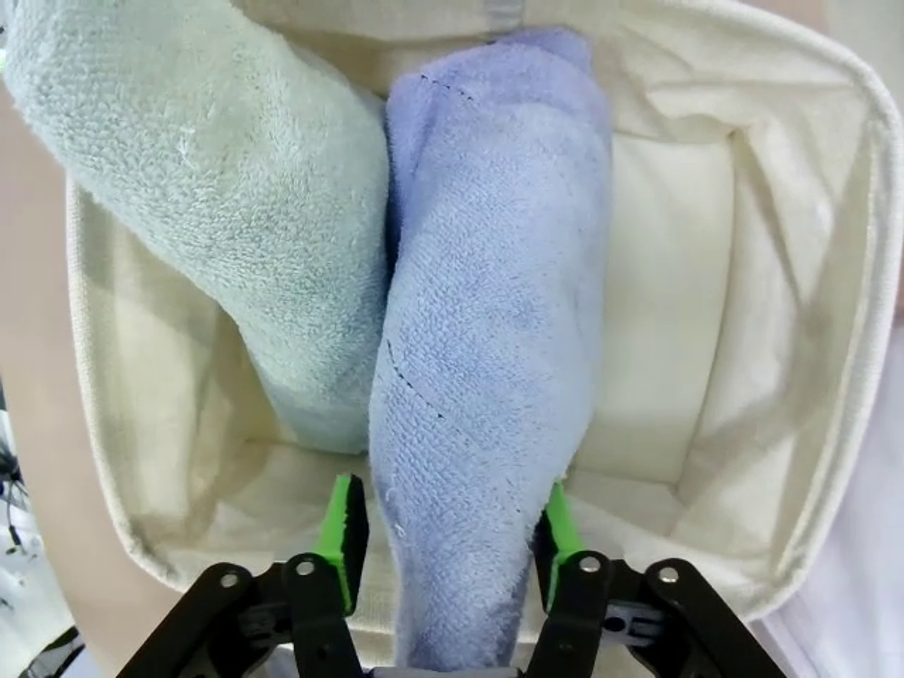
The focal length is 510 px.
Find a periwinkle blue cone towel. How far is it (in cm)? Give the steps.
Position in the image: (500, 137)
Edges: (381, 343), (600, 355)
Apparent size = sqrt((600 - 381)^2 + (355 - 343)^2) = 219 px
Real size ≈ 6.3 cm
Depth = focal length * real size / apparent size = 510 * 6.3 / 219 = 14.7 cm
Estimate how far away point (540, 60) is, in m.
0.151
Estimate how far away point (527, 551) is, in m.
0.116
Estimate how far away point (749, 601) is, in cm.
16.8
